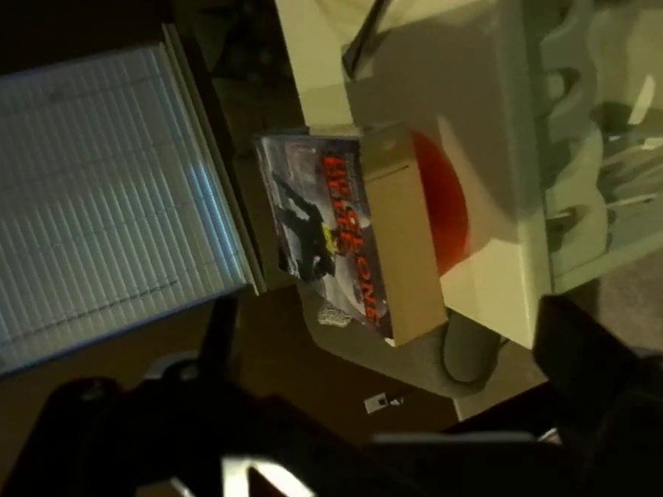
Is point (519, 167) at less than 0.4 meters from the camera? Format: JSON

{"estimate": true}

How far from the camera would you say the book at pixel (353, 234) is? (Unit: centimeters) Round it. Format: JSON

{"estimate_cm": 29}

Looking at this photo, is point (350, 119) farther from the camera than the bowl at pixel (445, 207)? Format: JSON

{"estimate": true}

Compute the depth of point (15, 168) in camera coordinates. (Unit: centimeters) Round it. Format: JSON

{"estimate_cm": 220}

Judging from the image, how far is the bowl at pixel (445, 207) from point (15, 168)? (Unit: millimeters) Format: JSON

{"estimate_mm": 2350}

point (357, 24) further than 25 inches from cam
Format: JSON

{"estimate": false}

